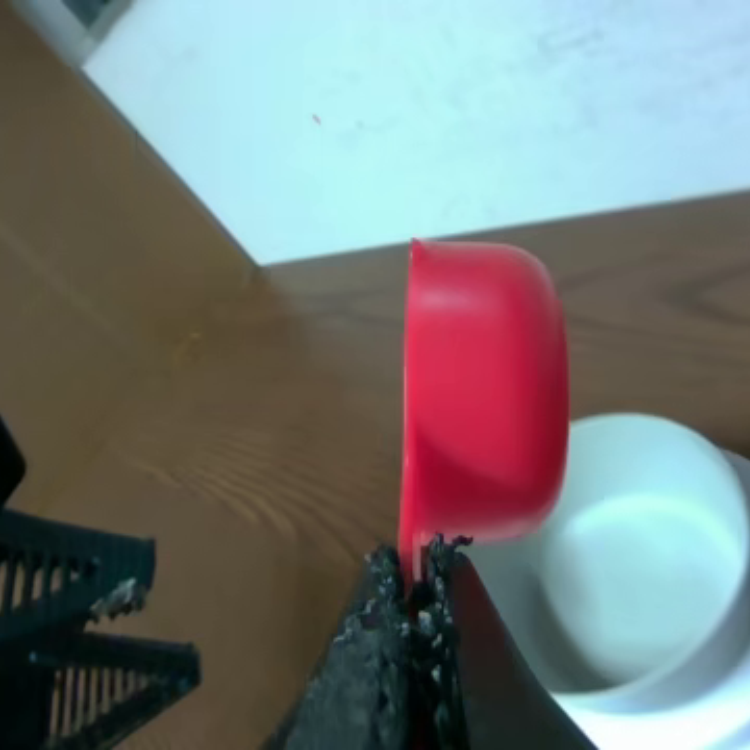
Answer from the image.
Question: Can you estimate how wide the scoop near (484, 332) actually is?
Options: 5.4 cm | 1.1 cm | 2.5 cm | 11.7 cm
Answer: 2.5 cm

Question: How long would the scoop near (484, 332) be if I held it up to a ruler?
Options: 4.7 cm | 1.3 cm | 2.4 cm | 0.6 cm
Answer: 4.7 cm

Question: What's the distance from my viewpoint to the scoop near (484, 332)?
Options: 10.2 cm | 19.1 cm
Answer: 10.2 cm

